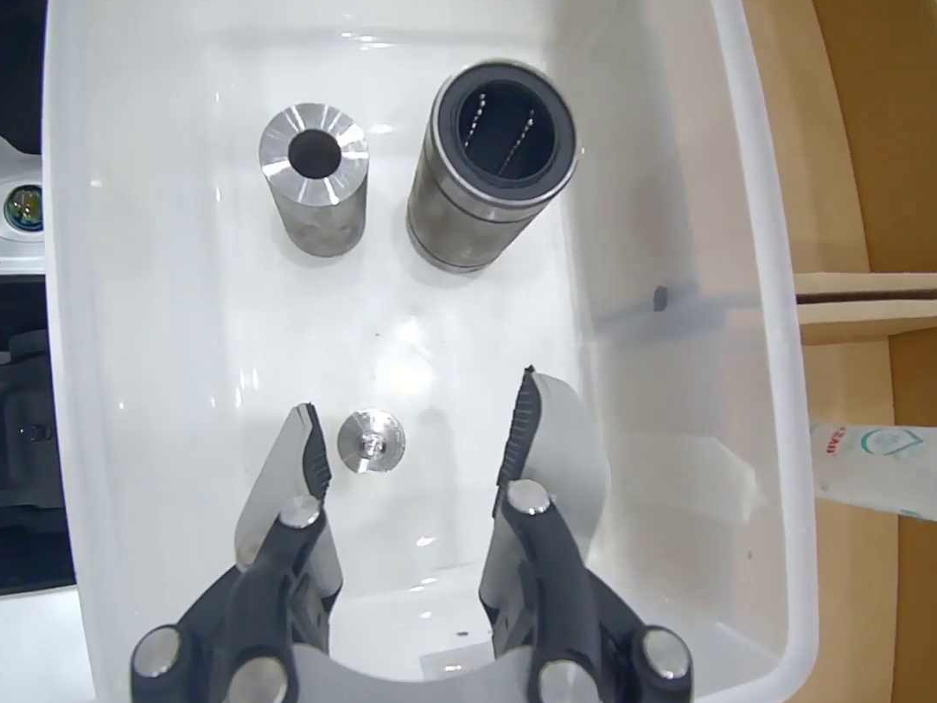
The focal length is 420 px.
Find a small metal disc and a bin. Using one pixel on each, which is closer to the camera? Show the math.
Small metal disc: at (370, 442), depth ~ 19.0 cm
Bin: at (670, 398), depth ~ 16.0 cm
Compare the depths: 16.0 < 19.0
Closer to the camera: bin
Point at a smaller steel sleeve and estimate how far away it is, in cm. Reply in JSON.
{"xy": [315, 178], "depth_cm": 15.0}
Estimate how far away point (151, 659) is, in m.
0.065
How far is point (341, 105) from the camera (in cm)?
19.3
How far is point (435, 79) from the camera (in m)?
0.200
